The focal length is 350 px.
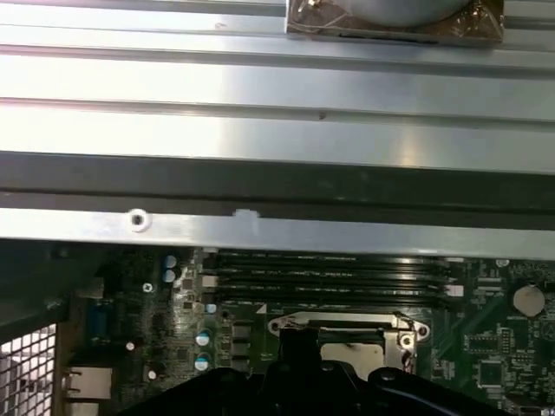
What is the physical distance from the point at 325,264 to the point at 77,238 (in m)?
0.166

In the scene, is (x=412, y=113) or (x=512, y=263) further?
(x=412, y=113)

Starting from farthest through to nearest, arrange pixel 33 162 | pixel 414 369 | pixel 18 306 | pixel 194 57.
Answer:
pixel 194 57, pixel 414 369, pixel 18 306, pixel 33 162

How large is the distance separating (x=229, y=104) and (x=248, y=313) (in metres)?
0.148

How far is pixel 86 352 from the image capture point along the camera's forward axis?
0.660 feet

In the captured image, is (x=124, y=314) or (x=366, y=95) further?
(x=366, y=95)

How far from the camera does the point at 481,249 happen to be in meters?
0.074

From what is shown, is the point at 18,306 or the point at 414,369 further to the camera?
the point at 414,369

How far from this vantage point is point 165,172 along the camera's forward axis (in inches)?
2.84

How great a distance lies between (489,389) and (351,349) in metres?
0.095

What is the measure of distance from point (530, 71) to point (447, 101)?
0.229 feet

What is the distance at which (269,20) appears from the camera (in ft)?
0.840

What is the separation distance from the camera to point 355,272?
0.220m

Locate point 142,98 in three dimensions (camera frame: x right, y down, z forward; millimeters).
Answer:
(-97, -83, 250)

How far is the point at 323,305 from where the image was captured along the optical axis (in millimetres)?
219

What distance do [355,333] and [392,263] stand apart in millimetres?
50

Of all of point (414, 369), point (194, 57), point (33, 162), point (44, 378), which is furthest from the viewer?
point (194, 57)

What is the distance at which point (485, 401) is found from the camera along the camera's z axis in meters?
0.218

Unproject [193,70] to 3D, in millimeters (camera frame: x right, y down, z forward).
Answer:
(-60, -104, 253)

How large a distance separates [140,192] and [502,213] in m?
0.078

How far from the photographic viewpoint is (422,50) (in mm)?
257

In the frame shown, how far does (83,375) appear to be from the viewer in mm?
186

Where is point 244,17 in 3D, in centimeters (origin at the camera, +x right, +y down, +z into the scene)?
(-2.3, -14.6, 25.6)
